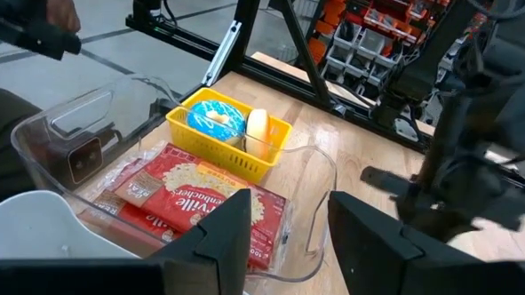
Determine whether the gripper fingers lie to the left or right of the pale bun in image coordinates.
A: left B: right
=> B
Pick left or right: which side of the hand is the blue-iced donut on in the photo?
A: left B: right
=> A
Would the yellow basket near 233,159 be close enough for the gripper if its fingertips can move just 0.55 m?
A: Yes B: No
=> A
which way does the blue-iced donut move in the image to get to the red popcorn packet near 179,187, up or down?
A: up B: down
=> B
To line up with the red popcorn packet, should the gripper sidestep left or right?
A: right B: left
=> B
